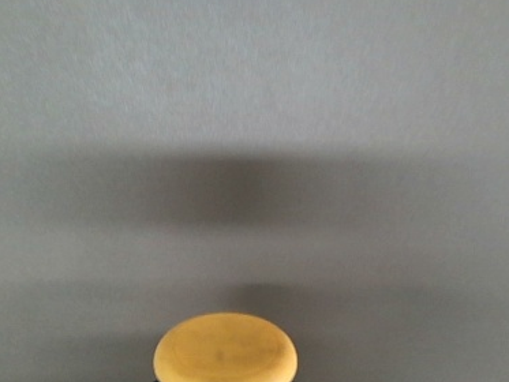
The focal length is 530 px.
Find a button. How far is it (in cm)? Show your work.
Pixel: (221, 362)
Opposite edges: (154, 363), (296, 363)
Size in the image = 296 − 154 = 142 px
True size ≈ 3.8 cm
Distance = focal length × true size ÷ size in the image = 530 × 3.8 ÷ 142 = 14.2 cm
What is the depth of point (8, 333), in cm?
21.9
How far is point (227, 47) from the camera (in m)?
0.202
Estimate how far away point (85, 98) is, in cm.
20.3
